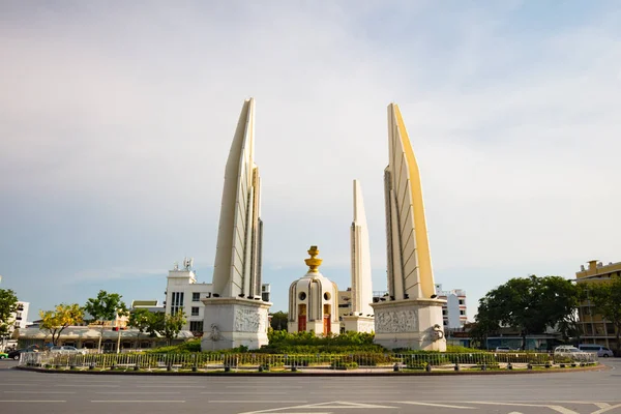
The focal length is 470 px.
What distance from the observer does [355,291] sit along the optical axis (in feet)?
144

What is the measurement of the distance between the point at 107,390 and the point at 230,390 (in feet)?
11.2

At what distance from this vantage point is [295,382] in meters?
16.8

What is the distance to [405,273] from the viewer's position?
2967cm

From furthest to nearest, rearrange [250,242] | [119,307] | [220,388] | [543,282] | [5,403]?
1. [543,282]
2. [119,307]
3. [250,242]
4. [220,388]
5. [5,403]

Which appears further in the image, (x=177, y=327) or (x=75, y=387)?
(x=177, y=327)

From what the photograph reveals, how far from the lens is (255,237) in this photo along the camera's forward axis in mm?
33625

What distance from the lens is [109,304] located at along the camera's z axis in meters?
46.2

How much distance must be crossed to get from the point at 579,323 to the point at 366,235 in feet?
120

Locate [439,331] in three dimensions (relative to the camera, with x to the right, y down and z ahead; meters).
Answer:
(7.26, 7.02, 26.67)

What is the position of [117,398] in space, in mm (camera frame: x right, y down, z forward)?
(-4667, 4642, 11453)

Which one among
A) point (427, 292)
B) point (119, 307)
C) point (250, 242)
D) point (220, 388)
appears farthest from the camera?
point (119, 307)

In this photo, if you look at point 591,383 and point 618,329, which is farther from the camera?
point 618,329

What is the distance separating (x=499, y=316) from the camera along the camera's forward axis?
5841cm

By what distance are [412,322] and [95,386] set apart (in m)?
18.1

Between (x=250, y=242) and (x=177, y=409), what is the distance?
23.2 meters

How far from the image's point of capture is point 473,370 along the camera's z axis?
69.1 ft

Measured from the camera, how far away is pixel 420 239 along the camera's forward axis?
2945cm

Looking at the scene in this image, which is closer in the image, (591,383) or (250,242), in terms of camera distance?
(591,383)

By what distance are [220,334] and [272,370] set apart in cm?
746

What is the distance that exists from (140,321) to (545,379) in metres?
43.0

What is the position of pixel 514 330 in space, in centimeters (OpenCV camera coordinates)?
(2997, 1813, 6944)

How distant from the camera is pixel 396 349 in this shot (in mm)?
27297
